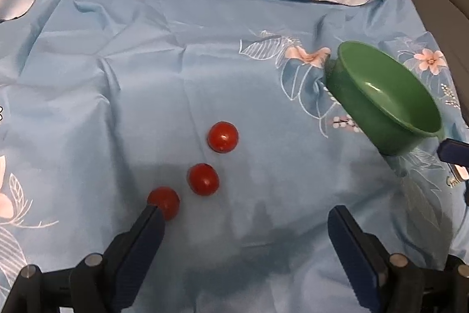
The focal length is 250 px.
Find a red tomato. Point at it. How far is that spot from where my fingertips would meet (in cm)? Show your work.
Where the fingertips would meet: pixel (248, 208), depth ≈ 13.1 cm
Red tomato: pixel (203, 179), depth ≈ 21.7 cm
Ahead = object depth - fingertip depth = 21.7 - 13.1 = 8.6 cm
Right of the fingertips ≈ -3.9 cm
Down from the fingertips ≈ -0.3 cm
Distance = √(ahead² + right² + down²) = √(8.6² + (-3.9)² + (-0.3)²) = 9.4 cm
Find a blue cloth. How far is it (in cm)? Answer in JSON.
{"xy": [87, 102], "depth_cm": 21.3}
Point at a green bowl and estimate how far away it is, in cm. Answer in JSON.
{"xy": [391, 98], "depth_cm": 42.8}
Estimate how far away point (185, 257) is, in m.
0.185
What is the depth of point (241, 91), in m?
0.332
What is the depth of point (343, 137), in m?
0.299
